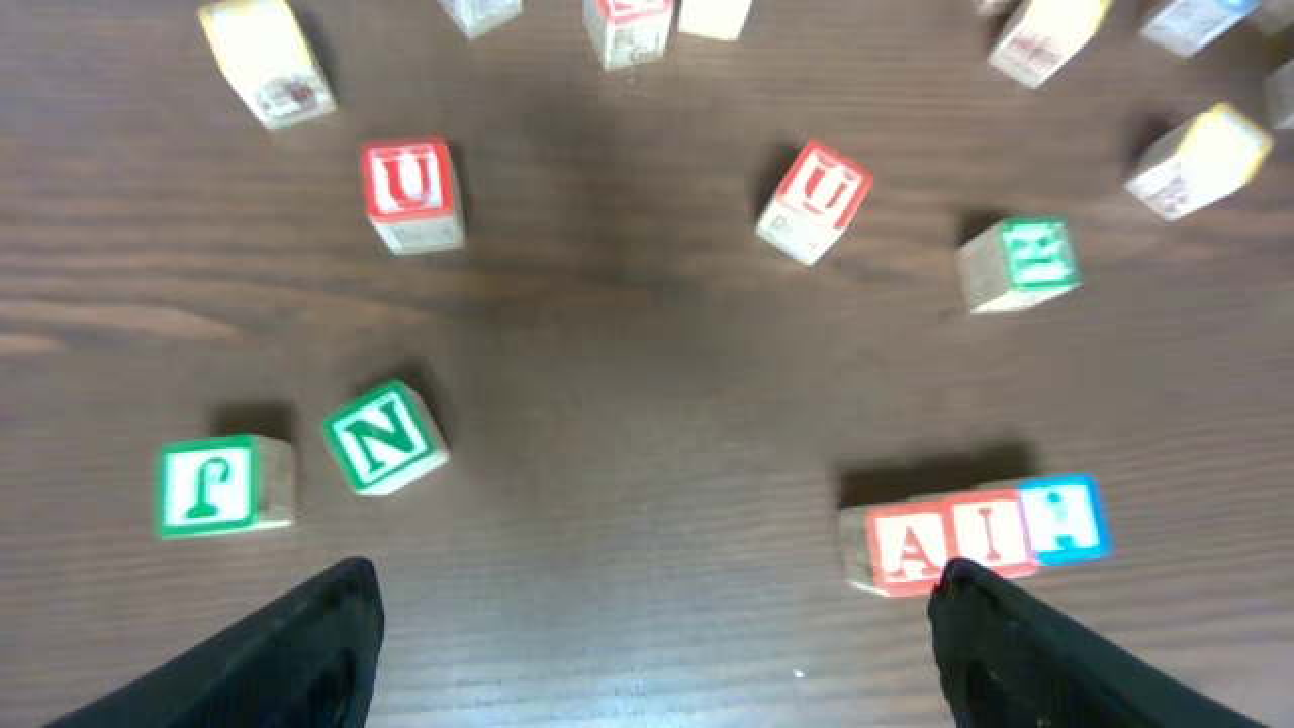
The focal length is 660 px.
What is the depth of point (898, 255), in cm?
29.2
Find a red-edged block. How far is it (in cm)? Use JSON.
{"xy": [985, 514], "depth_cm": 24.0}
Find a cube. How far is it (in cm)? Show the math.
Pixel: (411, 180)
Endpoints: (405, 139), (420, 252)
Size in pixels = √((420 - 405)² + (252 - 139)²) = 114 px
True size ≈ 4.2 cm
Depth = focal length × true size / size in pixels = 660 × 4.2 / 114 = 24.3 cm
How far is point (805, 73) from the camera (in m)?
0.306
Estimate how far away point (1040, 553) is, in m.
0.240
